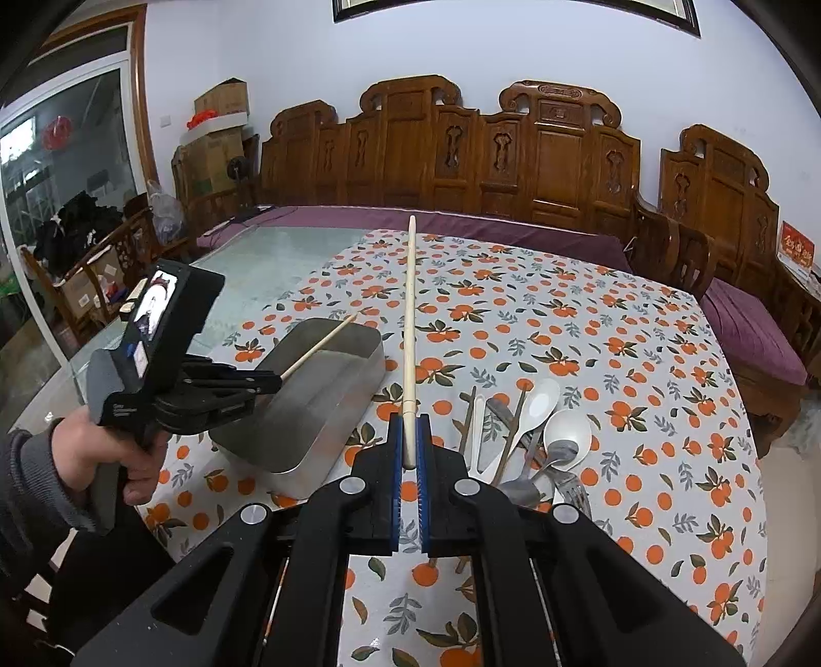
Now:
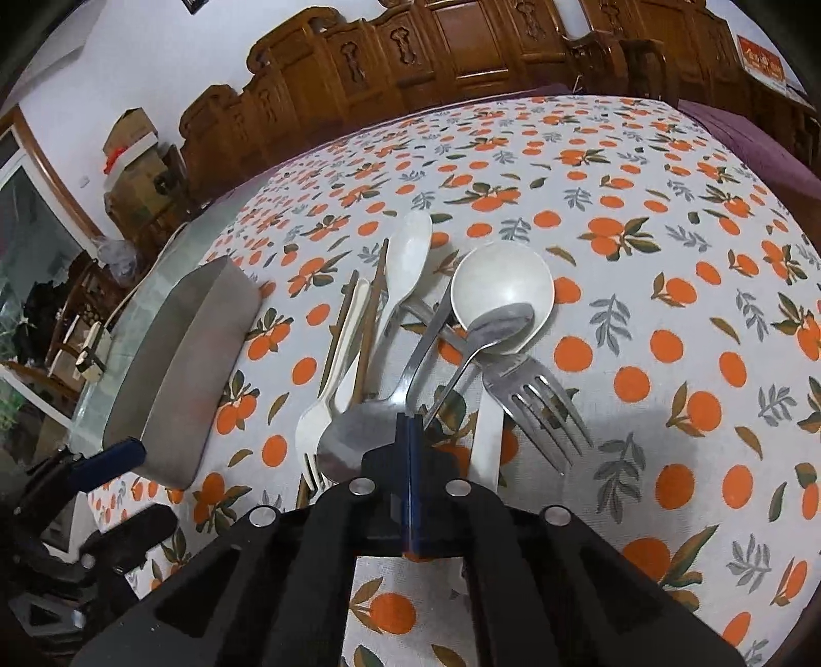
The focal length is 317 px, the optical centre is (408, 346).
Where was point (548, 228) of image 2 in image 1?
[590, 400]
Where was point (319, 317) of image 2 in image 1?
[443, 410]
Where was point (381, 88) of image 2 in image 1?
[467, 182]
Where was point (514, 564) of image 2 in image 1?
on the gripper
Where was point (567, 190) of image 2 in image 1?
[606, 375]
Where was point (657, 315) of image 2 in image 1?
[633, 466]
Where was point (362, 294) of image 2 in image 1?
[480, 406]
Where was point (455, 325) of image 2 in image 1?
[541, 447]
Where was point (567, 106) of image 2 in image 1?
[621, 287]
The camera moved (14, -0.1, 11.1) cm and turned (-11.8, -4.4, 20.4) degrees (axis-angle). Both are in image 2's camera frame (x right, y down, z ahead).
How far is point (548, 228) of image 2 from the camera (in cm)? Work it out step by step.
In image 1: (590, 400)
Lens distortion: too large to triangulate
Depth by eye ≈ 19.8 cm
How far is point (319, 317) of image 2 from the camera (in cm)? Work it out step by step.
In image 1: (443, 410)
Lens distortion: small
Without the rotation = (443, 410) rotated by (11.8, 4.4, -20.4) degrees = (475, 325)
Shift in x = 475 - 319 = 156 px
Pixels from centre = 475 - 408 = 67 px
Depth = (focal length · move right - pixels from centre · move ahead) / shift = (317 · 14 - 67 · 11.1) / 156 = (4438 - 743.7) / 156 = 3694.3 / 156 = 23.7 cm
